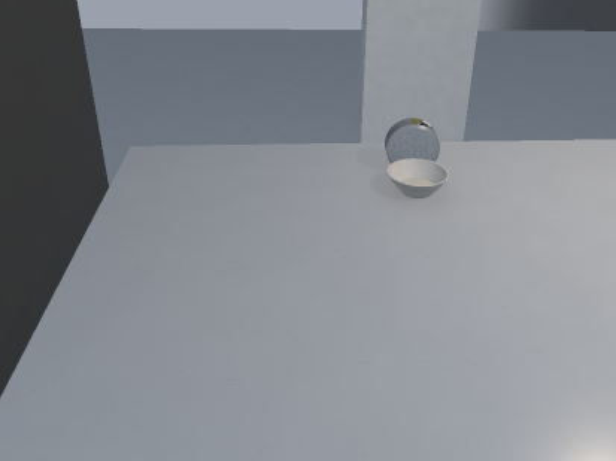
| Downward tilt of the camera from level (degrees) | 33° |
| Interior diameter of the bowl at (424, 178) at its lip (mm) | 87 millimeters |
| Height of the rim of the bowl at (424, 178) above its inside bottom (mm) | 24 millimeters |
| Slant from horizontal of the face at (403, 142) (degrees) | 90° |
